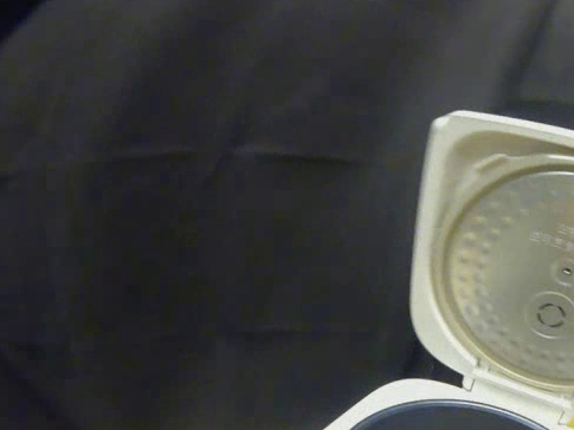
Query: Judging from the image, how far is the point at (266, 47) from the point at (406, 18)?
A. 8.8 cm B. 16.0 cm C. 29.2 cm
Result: C. 29.2 cm
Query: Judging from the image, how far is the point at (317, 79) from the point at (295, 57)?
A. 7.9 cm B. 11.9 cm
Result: A. 7.9 cm
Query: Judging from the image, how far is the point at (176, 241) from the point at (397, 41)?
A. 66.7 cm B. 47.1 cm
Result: A. 66.7 cm
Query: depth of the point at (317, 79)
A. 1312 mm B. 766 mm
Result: B. 766 mm
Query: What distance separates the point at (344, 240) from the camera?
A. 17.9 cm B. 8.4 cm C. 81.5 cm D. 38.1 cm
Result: C. 81.5 cm
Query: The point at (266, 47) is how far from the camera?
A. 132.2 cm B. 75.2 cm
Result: B. 75.2 cm
